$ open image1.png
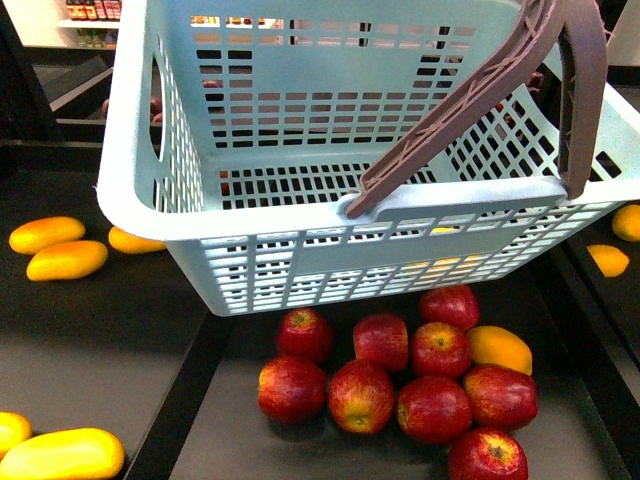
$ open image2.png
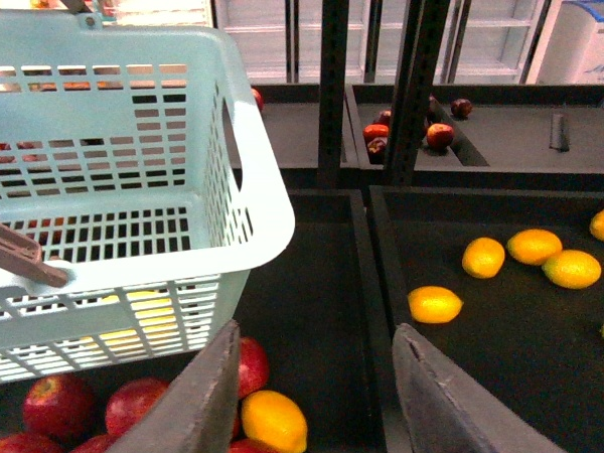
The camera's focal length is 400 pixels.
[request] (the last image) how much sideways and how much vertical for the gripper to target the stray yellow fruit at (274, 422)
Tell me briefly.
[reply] I'd say 0.7 inches to the left and 12.4 inches down.
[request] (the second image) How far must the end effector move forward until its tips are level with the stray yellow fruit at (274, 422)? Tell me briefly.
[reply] 8.1 inches along the approach axis.
